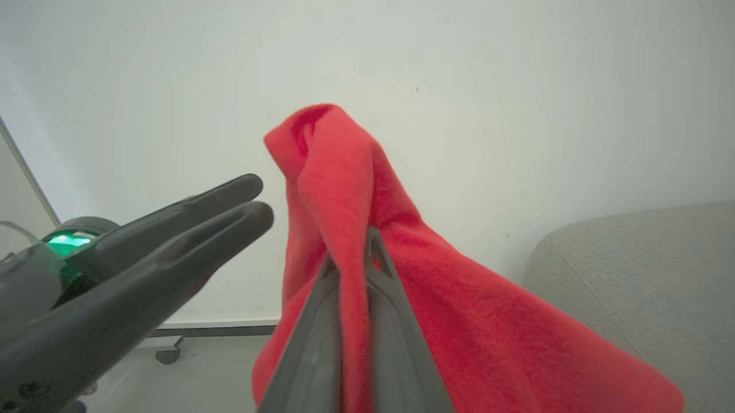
Compute the depth of pixel (x=318, y=30) in camera coordinates. A rough figure will do.
~20 inches
More than 10 inches between the camera and pixel (x=665, y=26)?
yes
Give me the direct distance from pixel (x=71, y=30) to pixel (x=232, y=126). A rough figure will do.
~16 inches
Now find how far pixel (x=641, y=283) is from pixel (x=680, y=366). A rough figure will do.
~4 inches
How far apart, point to point, are pixel (x=318, y=30) and pixel (x=665, y=26)? A rough figure will do.
~22 inches
i need the depth for pixel (x=680, y=366)
A rough figure will do.
~9 inches
